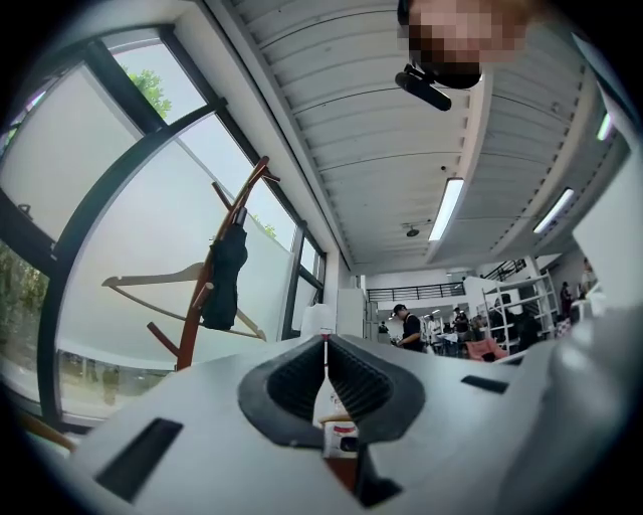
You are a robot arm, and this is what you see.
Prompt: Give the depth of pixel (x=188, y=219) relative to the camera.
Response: 74 cm from the camera.

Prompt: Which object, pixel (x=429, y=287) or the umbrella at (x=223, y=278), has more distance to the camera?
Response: It's pixel (x=429, y=287).

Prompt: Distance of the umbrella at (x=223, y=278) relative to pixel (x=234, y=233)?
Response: ~12 cm

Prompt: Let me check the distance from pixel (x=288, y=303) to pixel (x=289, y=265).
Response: Just about 46 cm.

